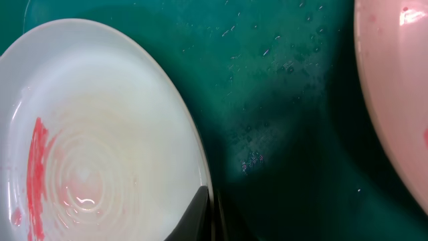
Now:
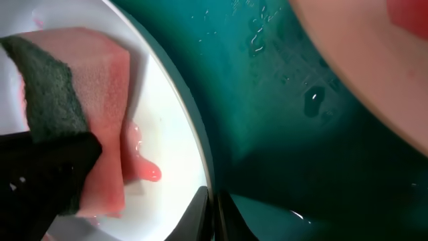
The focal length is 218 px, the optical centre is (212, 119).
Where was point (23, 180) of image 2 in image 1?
moved
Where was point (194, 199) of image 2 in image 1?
on the gripper
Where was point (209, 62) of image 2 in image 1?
[255, 148]
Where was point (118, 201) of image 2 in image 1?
out of view
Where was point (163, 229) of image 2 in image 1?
out of view
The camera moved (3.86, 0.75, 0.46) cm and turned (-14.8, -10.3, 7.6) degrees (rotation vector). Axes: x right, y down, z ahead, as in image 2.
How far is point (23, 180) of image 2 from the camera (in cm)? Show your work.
In image 1: it moved, so can't triangulate
Depth ~ 8.9 cm
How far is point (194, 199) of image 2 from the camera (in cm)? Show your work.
In image 1: it moves with the camera, so can't triangulate
Depth ~ 7.9 cm
